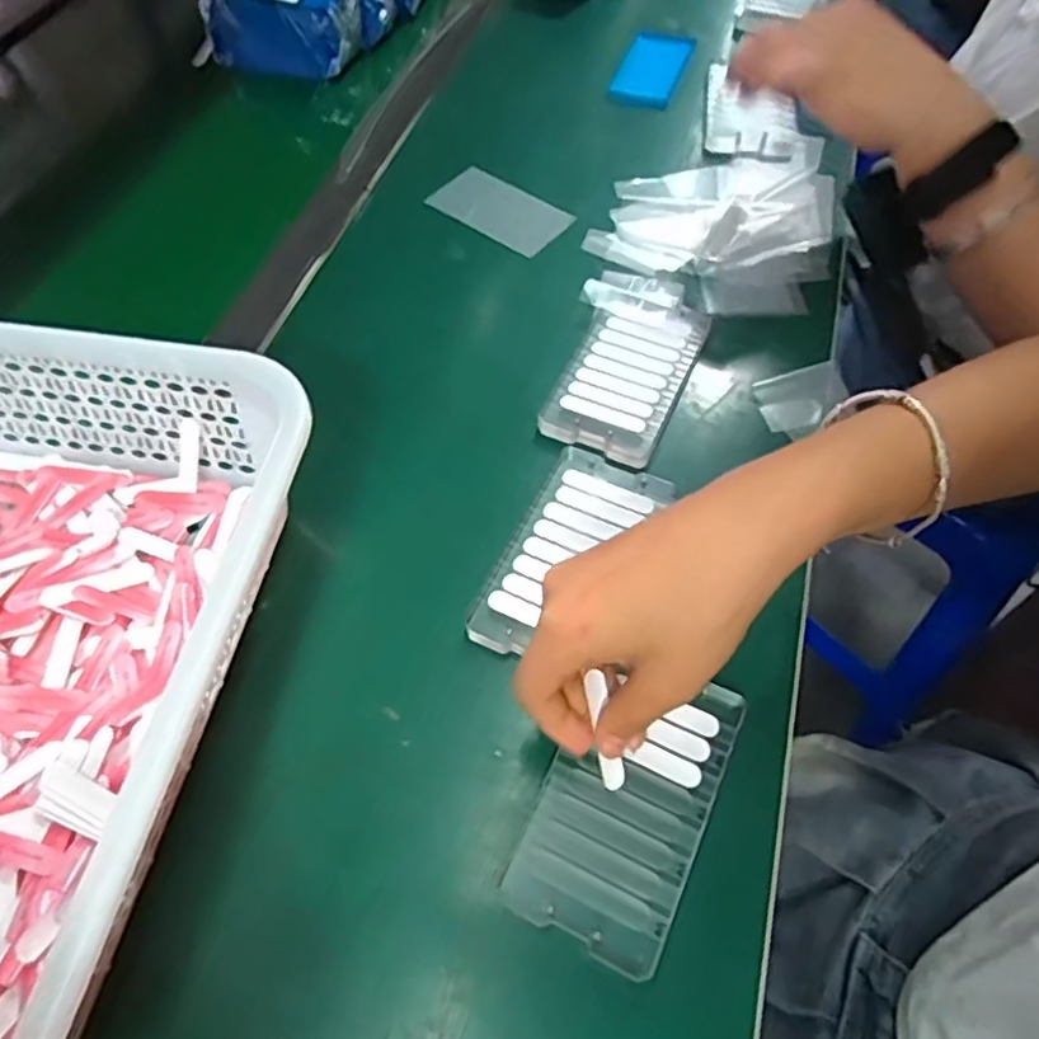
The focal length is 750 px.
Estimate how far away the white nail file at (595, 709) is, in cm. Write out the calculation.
Edge pixels: (592, 669), (616, 791)
Actual span ≈ 5.3 cm
Span in pixels = √((616 − 592)² + (791 − 669)²) = 124 px
Distance = focal length × actual span ÷ span in pixels = 750 × 5.3 ÷ 124 = 32.1 cm
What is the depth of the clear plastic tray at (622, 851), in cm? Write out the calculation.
Edge pixels: (715, 684), (613, 970)
Actual span ≈ 13.2 cm
Span in pixels = √((715 − 613)² + (970 − 684)²) = 304 px
Distance = focal length × actual span ÷ span in pixels = 750 × 13.2 ÷ 304 = 32.6 cm
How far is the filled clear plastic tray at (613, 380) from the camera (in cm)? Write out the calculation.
Edge pixels: (687, 312), (615, 463)
Actual span ≈ 10.2 cm
Span in pixels = √((687 − 615)² + (463 − 312)²) = 167 px
Distance = focal length × actual span ÷ span in pixels = 750 × 10.2 ÷ 167 = 45.8 cm
